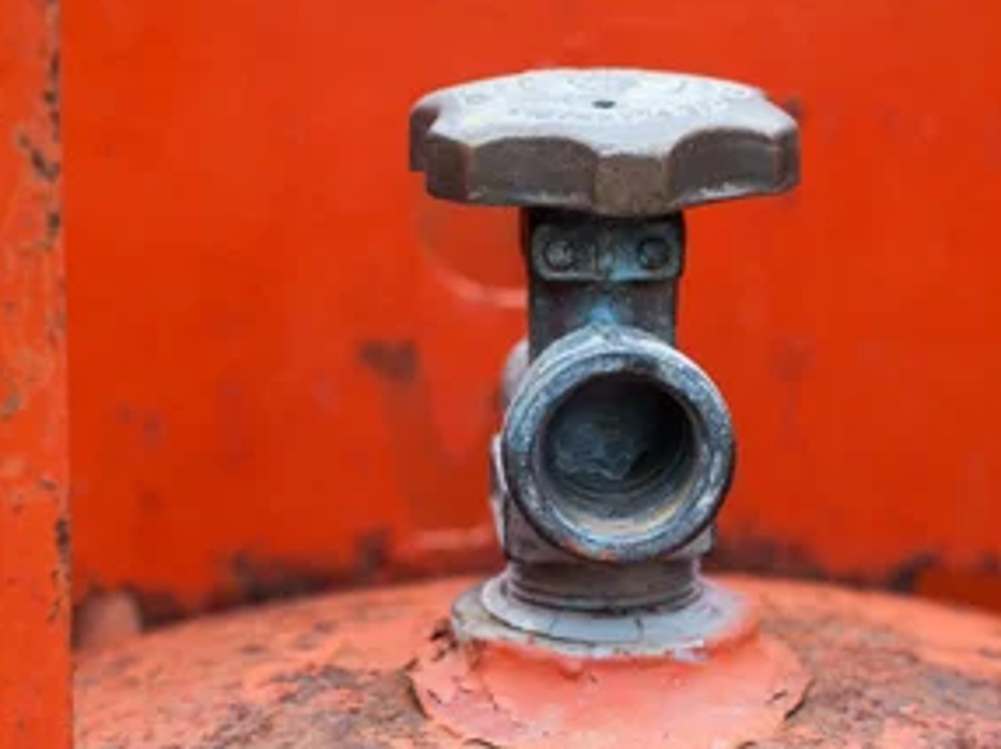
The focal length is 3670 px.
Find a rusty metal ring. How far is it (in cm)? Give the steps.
Location: (617, 446)
Endpoints: (544, 351), (691, 540)
Size in pixels = √((691 − 544)² + (540 − 351)²) = 239 px
Physical size ≈ 3.2 cm
Depth = focal length × physical size ÷ size in pixels = 3670 × 3.2 ÷ 239 = 49.1 cm
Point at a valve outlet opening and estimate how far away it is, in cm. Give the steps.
Location: (621, 456)
Endpoints: (575, 530), (666, 390)
Size in pixels = √((666 − 575)² + (530 − 390)²) = 167 px
Physical size ≈ 2.3 cm
Depth = focal length × physical size ÷ size in pixels = 3670 × 2.3 ÷ 167 = 50.5 cm
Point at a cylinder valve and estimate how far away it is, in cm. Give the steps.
Location: (603, 337)
Endpoints: (603, 71), (610, 645)
Size in pixels = √((610 − 603)² + (645 − 71)²) = 574 px
Physical size ≈ 7.7 cm
Depth = focal length × physical size ÷ size in pixels = 3670 × 7.7 ÷ 574 = 49.2 cm
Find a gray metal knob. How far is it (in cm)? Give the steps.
Location: (603, 141)
Endpoints: (411, 141), (796, 145)
Size in pixels = √((796 − 411)² + (145 − 141)²) = 385 px
Physical size ≈ 5.1 cm
Depth = focal length × physical size ÷ size in pixels = 3670 × 5.1 ÷ 385 = 48.6 cm
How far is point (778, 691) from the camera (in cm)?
52.4
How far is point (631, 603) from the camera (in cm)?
51.4
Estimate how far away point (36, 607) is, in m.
0.461
